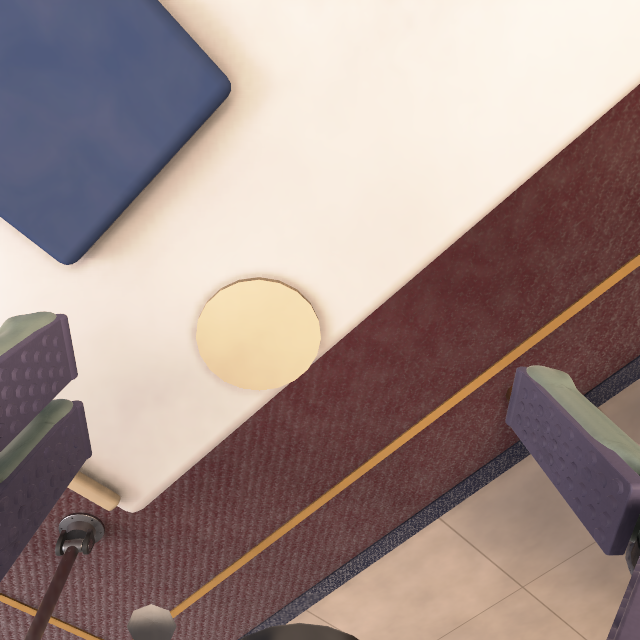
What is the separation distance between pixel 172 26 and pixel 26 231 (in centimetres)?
16.0

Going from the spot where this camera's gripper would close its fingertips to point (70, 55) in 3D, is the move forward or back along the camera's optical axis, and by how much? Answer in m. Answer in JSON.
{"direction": "forward", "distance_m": 0.137}

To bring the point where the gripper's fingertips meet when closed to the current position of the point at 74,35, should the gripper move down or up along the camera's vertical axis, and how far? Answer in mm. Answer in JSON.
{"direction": "up", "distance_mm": 182}

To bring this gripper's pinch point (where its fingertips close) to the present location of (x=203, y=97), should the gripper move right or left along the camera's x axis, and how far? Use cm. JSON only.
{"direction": "left", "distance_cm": 6.6}

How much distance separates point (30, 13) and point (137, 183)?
102mm

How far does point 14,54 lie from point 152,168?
0.303 feet

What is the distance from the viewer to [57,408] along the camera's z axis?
0.403 ft

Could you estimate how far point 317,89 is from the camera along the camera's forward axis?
0.307 m

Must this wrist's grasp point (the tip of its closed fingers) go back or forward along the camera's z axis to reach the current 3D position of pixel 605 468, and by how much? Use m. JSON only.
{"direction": "back", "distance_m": 0.038}

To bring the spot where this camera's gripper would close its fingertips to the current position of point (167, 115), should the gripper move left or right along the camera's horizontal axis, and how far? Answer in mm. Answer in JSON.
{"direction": "left", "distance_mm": 88}

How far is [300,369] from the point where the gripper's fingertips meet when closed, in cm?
26.0

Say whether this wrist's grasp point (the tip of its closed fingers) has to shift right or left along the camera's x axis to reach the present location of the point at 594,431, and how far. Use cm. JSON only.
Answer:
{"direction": "right", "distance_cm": 6.5}

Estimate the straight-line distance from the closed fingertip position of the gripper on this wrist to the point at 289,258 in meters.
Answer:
0.234

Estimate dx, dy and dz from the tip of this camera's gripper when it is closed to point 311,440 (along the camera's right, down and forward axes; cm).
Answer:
(-1.2, 23.4, 84.7)

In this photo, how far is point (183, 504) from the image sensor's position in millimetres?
1020

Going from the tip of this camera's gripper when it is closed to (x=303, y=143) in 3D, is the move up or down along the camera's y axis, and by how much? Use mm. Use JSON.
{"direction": "up", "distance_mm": 142}

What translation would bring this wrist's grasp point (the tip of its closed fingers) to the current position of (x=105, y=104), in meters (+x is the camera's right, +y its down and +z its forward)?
(-0.124, -0.150, 0.149)

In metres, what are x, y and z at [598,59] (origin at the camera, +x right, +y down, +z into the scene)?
(0.190, -0.177, 0.316)

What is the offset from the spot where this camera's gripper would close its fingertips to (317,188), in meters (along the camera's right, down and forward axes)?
(0.004, -0.115, 0.203)

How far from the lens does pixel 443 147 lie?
331 mm
